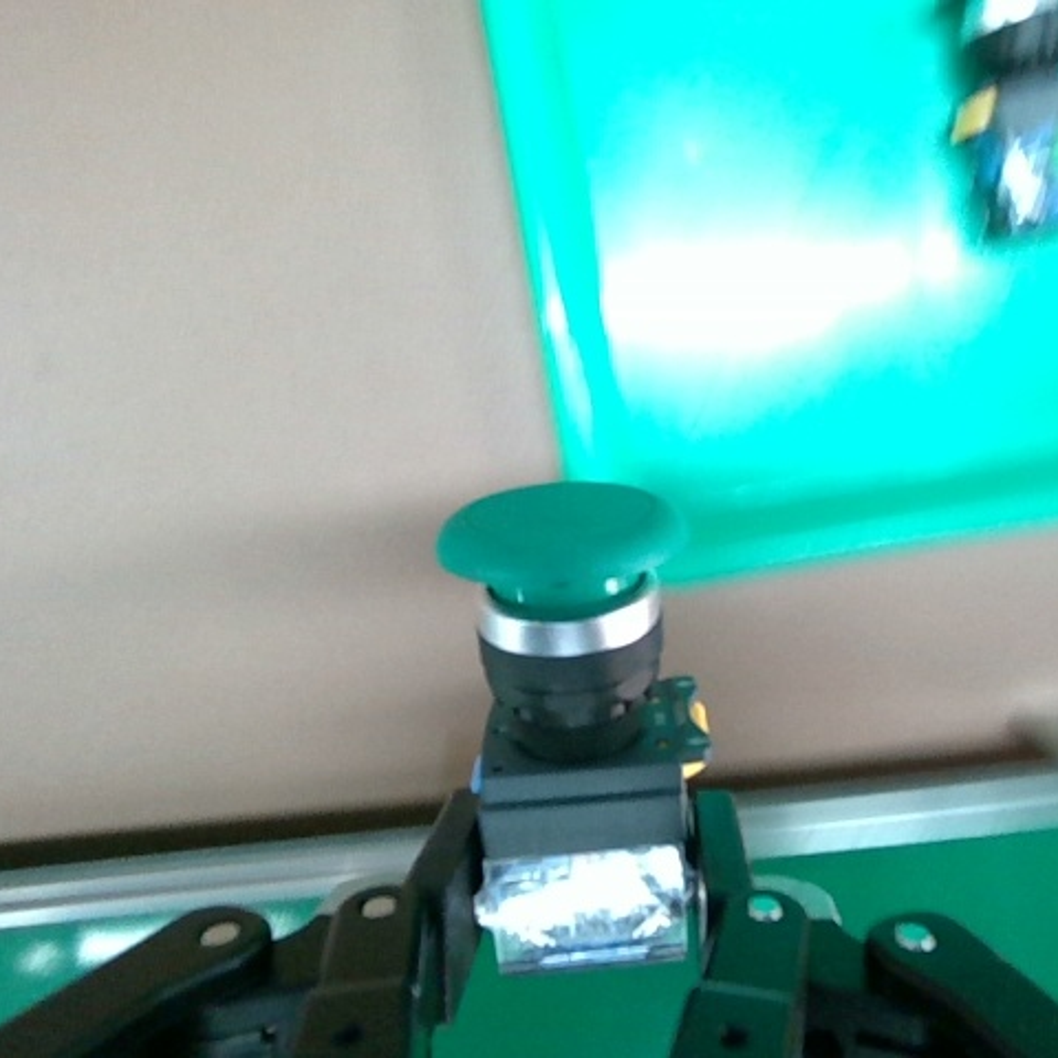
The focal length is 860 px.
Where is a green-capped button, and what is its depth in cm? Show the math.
Location: (563, 549)
Endpoints: (439, 551), (675, 551)
Apparent size = 675 - 439 = 236 px
Actual size ≈ 3.6 cm
Distance from the camera = focal length · actual size / apparent size = 860 · 3.6 / 236 = 13.1 cm
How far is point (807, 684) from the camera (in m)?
0.30
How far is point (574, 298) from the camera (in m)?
0.27
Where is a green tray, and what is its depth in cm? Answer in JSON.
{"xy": [792, 340], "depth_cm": 28.3}
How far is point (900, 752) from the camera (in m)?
0.30
